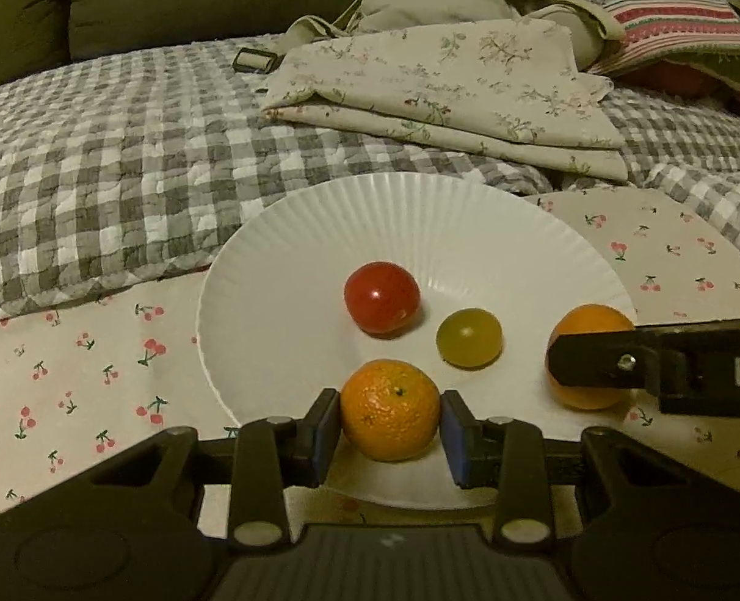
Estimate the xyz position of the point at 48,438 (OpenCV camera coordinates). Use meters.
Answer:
(-0.162, 0.069, 0.178)

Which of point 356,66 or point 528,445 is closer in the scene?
point 528,445

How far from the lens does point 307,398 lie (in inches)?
7.27

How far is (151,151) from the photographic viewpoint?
273 millimetres

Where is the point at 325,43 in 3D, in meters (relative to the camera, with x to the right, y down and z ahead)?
(-0.050, -0.274, 0.428)

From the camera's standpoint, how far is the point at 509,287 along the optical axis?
9.67 inches

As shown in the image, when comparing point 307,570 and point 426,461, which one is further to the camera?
point 426,461

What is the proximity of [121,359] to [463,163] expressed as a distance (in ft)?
0.835

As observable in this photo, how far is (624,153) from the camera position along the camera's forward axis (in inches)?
13.83

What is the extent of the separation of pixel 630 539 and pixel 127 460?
0.089 meters

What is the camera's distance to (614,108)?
0.391 m

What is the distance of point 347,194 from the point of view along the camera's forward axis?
0.271 metres

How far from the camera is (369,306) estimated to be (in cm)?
21.8

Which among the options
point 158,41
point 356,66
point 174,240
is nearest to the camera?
point 174,240

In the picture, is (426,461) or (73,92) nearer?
(426,461)

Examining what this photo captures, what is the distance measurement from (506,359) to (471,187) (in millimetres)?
115

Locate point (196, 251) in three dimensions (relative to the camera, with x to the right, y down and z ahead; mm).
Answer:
(-103, -29, 255)

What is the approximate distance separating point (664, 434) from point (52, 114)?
551 mm

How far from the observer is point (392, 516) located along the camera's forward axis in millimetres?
167

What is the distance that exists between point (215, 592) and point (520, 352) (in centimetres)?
19.5

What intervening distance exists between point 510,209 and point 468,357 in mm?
106

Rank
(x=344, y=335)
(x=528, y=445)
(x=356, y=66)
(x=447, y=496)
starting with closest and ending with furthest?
(x=528, y=445), (x=447, y=496), (x=344, y=335), (x=356, y=66)

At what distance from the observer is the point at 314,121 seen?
0.983ft
